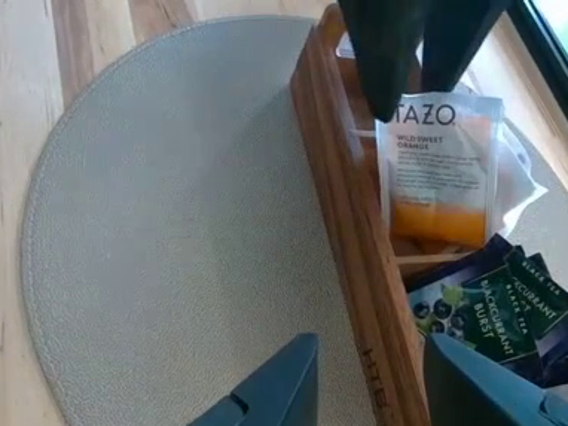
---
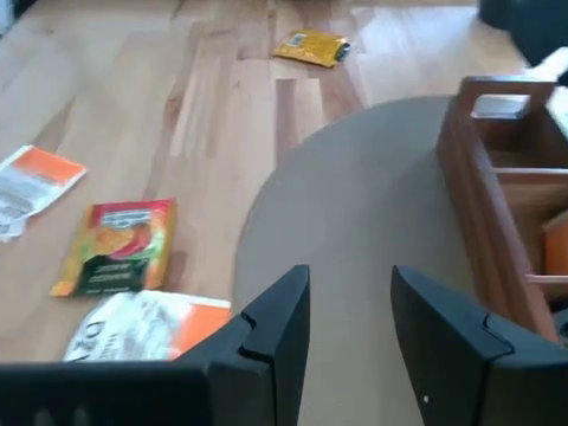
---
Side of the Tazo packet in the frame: left.
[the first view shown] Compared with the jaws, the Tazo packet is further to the right in the image.
